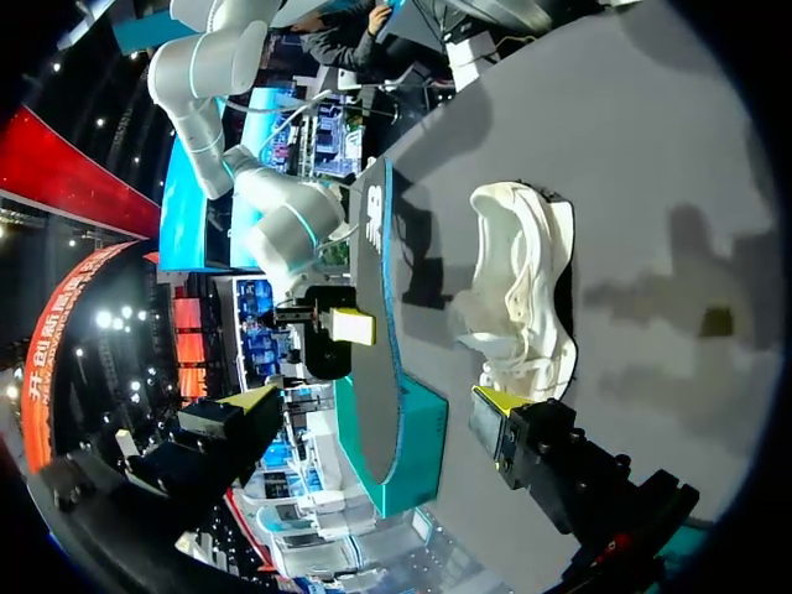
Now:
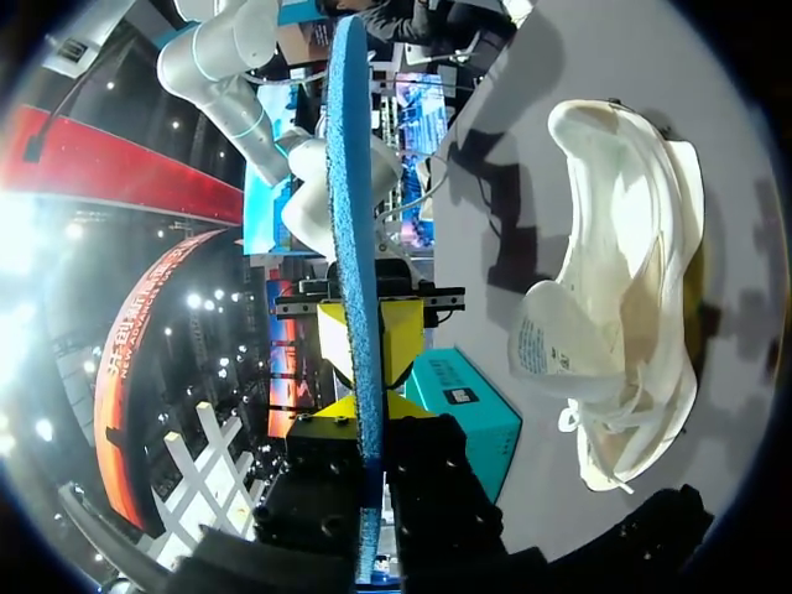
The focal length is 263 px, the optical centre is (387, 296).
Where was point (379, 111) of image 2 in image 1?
[297, 129]
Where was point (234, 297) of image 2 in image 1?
[141, 316]
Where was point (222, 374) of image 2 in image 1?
[135, 399]
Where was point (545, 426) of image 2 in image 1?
[468, 401]
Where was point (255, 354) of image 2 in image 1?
[164, 377]
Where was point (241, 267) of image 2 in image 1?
[147, 284]
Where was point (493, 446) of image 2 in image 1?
[426, 424]
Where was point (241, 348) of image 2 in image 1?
[151, 370]
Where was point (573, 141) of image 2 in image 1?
[484, 208]
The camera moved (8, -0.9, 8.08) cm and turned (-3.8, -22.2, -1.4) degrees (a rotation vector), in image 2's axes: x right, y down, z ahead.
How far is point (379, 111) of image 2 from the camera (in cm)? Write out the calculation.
Match in image 1: (297, 129)
Lens distortion: too large to triangulate
Depth ≈ 207.7 cm
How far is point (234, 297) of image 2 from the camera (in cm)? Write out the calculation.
Match in image 1: (141, 316)
Lens distortion: too large to triangulate
Depth ≈ 536.9 cm
